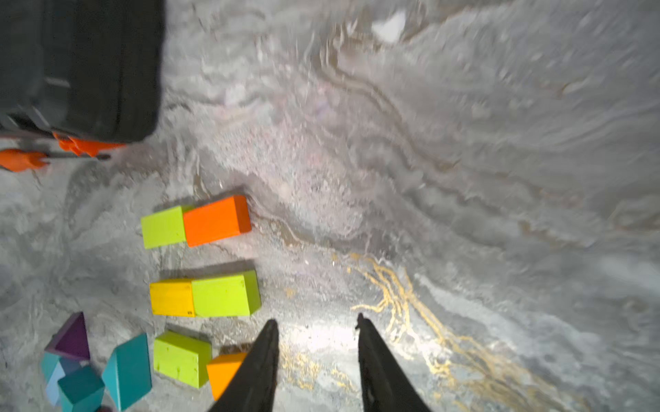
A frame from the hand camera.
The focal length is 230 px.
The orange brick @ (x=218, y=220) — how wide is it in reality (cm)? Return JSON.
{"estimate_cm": 2.8}

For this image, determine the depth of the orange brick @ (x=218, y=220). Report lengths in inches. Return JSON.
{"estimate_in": 7.4}

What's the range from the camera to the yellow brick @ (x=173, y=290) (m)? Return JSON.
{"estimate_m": 0.211}

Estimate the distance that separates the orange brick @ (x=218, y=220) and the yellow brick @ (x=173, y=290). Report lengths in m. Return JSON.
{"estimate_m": 0.084}

